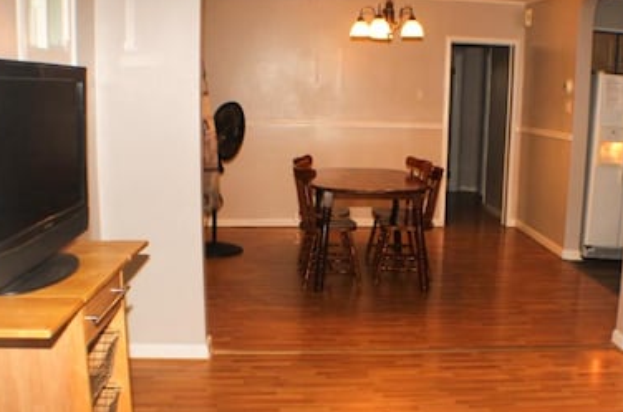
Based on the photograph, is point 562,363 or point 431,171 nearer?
point 562,363

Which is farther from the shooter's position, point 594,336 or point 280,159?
point 280,159

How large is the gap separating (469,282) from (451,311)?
0.80 meters

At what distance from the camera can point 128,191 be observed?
12.3 ft

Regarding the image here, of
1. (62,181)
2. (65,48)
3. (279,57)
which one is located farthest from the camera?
(279,57)

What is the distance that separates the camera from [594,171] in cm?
612

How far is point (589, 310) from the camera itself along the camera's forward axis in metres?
4.79

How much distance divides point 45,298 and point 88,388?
253mm

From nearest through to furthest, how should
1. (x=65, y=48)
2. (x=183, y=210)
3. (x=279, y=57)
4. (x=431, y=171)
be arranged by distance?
(x=65, y=48) → (x=183, y=210) → (x=431, y=171) → (x=279, y=57)

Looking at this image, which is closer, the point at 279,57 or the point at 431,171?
the point at 431,171

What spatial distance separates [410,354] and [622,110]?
3302 mm

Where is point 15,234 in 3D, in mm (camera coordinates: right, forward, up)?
(-744, 2003, -74)

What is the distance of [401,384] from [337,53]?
15.1 ft

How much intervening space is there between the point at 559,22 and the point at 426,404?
4.38 metres

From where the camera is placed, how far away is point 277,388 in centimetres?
352

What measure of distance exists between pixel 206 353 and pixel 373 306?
1357 millimetres

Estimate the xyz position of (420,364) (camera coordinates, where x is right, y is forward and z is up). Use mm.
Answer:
(553, 3824, -811)

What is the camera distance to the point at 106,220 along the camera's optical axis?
3765 mm

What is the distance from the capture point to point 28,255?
208 centimetres

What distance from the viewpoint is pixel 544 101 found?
6.92 m

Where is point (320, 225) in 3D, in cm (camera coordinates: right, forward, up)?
(7, 521, -14)

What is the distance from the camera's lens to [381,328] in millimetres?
4437

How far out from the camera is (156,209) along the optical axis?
3.77 metres
